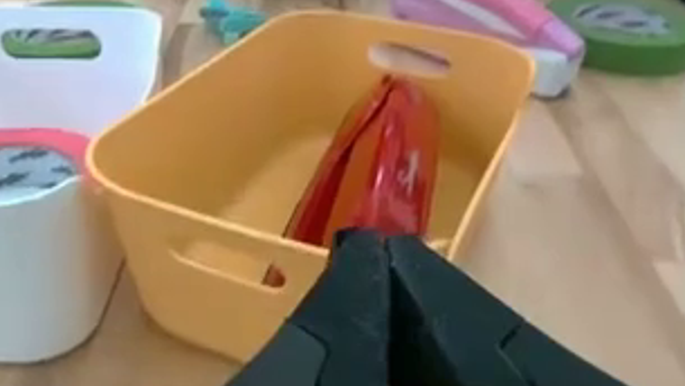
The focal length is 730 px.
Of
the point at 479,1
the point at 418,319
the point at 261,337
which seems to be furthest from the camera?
the point at 479,1

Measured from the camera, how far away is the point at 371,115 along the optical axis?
1.173 feet

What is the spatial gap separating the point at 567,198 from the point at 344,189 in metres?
0.166

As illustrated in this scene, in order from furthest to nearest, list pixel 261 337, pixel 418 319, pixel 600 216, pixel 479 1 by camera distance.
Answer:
1. pixel 479 1
2. pixel 600 216
3. pixel 261 337
4. pixel 418 319

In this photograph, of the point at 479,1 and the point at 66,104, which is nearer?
the point at 66,104

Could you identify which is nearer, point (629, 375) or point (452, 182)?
point (629, 375)

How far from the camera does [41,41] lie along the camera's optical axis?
41.1 cm

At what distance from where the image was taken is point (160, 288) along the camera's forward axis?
0.275m

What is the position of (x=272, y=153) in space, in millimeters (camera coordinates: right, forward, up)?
(-40, 409, 22)

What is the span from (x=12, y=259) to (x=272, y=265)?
0.093 m

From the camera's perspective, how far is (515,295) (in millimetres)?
339

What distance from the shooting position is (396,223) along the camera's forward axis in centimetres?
27.6

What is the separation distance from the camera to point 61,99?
1.390 ft

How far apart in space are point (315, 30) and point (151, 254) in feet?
0.636

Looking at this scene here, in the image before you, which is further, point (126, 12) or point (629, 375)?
point (126, 12)

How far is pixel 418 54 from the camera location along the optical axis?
404mm

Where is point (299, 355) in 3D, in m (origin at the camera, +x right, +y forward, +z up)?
(-0.004, 0.069, -0.015)

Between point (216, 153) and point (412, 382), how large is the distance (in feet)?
0.943

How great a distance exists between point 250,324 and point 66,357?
0.261 feet

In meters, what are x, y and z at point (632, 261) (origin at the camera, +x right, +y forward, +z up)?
(0.143, 0.365, -0.033)

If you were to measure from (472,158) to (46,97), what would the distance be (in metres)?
0.251

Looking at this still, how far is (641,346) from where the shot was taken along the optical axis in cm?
31.6

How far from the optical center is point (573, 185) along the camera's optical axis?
0.420 metres
